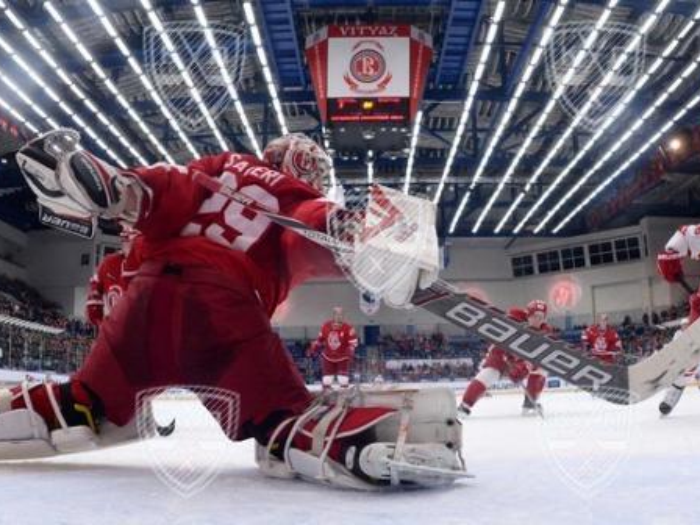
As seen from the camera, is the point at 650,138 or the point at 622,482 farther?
the point at 650,138

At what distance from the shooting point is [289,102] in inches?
622

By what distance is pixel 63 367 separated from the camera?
16.0m

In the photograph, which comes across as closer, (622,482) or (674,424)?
(622,482)

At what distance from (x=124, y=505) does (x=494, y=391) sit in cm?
1564

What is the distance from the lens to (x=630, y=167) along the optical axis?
2029cm

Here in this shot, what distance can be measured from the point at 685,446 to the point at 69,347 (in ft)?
49.7

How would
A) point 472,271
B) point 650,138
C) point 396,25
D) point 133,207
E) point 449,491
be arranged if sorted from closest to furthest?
1. point 449,491
2. point 133,207
3. point 396,25
4. point 650,138
5. point 472,271

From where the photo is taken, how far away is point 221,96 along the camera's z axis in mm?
15605

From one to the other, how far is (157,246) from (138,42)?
39.1 ft

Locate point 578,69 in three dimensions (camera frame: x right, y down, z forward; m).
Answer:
(4.02, -3.39, 13.58)

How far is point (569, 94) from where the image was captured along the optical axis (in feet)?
50.6

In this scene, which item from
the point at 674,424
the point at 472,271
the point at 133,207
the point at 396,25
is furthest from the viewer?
the point at 472,271

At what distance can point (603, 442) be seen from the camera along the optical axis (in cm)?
306

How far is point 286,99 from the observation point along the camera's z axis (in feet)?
51.8

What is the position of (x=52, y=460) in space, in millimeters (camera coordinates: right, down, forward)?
(-1010, 672, 2723)

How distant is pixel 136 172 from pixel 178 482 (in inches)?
33.8

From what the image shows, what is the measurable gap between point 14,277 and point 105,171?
93.8 ft

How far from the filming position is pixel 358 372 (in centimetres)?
1786

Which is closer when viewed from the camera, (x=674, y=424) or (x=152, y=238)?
(x=152, y=238)

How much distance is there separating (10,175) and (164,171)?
2281 cm

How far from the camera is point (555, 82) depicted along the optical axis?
48.3 ft

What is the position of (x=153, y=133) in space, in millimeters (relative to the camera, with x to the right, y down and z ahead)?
(-4340, -2861, 17651)
